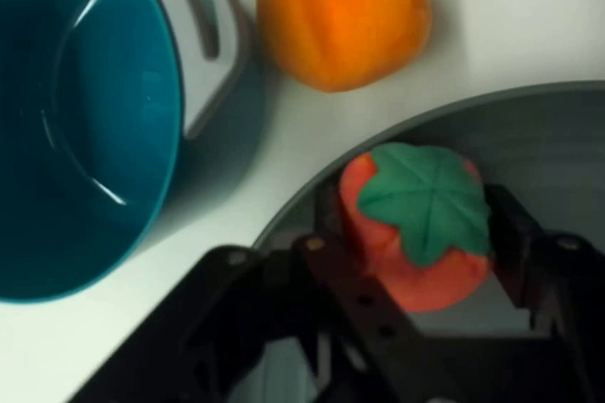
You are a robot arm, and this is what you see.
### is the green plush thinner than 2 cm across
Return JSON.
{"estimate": false}

